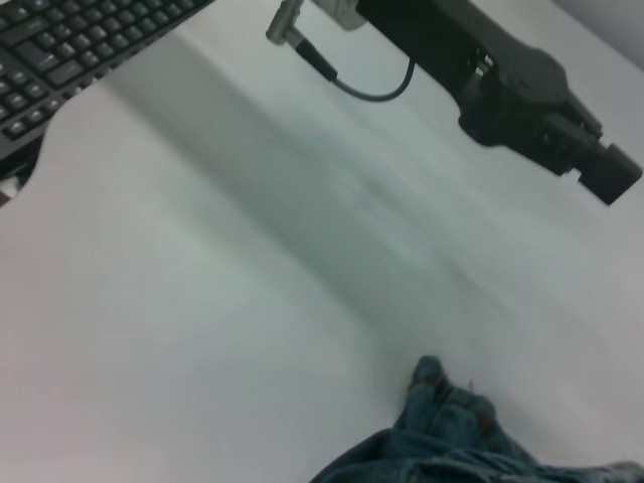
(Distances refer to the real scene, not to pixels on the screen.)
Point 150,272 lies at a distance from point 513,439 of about 19.8 cm.
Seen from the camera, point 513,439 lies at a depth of 31.0 cm.
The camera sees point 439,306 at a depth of 33.5 cm.
